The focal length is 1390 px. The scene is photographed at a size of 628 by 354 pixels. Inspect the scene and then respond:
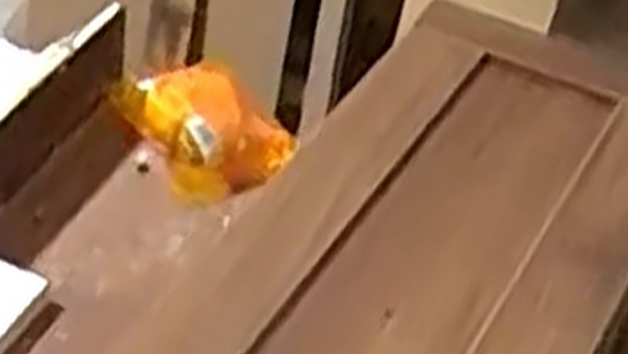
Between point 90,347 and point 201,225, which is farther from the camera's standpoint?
point 201,225

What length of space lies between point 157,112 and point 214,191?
60mm

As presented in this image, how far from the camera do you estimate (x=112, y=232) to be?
2.574 feet

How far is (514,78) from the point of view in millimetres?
786

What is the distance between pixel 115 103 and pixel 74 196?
67 mm

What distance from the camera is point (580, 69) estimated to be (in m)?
0.80

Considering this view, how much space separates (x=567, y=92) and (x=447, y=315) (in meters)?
0.19

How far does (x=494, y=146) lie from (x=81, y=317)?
0.24m

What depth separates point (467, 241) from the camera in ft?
2.29

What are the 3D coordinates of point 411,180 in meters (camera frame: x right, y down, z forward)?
(0.050, 0.002, 0.726)

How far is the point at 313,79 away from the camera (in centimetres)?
182.5

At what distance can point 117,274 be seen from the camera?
757 millimetres

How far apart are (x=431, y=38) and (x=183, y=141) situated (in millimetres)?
156

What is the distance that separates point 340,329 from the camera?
0.63 meters

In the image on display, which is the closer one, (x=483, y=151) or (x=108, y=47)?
(x=483, y=151)

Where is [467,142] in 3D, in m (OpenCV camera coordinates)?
(0.082, -0.018, 0.756)

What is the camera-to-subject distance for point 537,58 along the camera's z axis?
801mm

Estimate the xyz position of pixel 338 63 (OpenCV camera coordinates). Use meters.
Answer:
(0.031, -0.146, 1.793)

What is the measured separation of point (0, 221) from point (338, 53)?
1.03 m

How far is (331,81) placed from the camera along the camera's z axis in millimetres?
1802

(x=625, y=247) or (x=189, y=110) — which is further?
(x=189, y=110)
